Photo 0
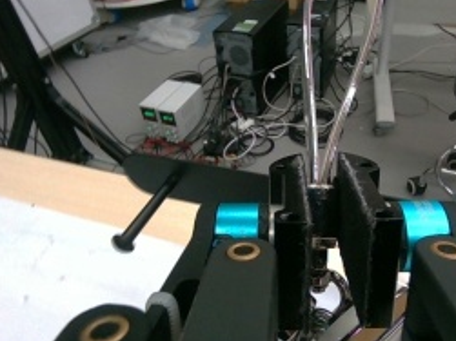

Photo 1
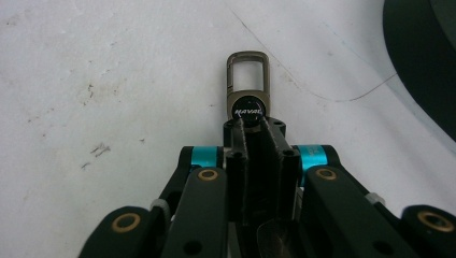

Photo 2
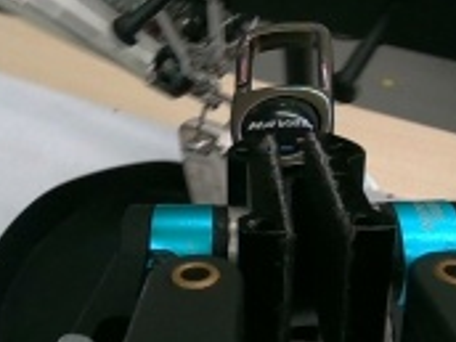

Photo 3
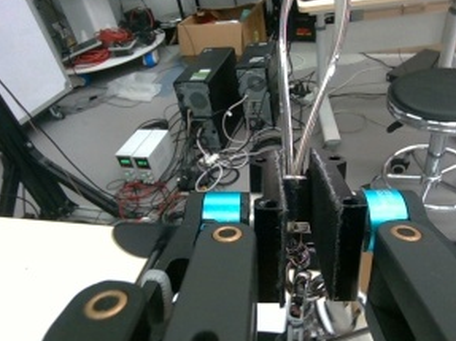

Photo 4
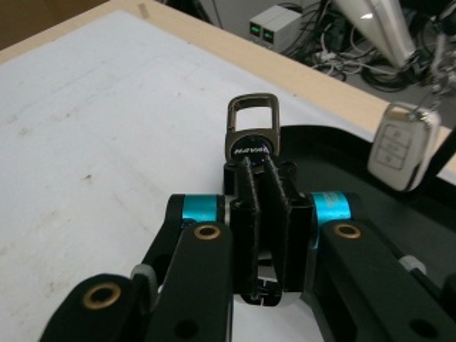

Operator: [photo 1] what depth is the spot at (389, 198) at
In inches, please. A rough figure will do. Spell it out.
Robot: Four inches
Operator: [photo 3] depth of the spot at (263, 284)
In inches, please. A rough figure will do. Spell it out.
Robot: Three inches
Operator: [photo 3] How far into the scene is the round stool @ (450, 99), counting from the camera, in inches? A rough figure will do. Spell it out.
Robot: Thirty-four inches
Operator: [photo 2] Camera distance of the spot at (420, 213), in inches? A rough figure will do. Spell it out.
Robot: Three inches
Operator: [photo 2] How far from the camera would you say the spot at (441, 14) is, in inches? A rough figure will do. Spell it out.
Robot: Six inches
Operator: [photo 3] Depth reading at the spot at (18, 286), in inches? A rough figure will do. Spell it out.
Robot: Sixteen inches
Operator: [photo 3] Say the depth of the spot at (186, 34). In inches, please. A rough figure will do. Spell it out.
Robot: Eighty-nine inches
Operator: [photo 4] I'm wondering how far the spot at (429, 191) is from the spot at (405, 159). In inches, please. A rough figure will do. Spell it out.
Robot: Four inches
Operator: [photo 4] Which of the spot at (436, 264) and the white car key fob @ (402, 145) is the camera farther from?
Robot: The spot at (436, 264)
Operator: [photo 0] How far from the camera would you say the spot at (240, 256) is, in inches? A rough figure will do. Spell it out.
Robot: Three inches
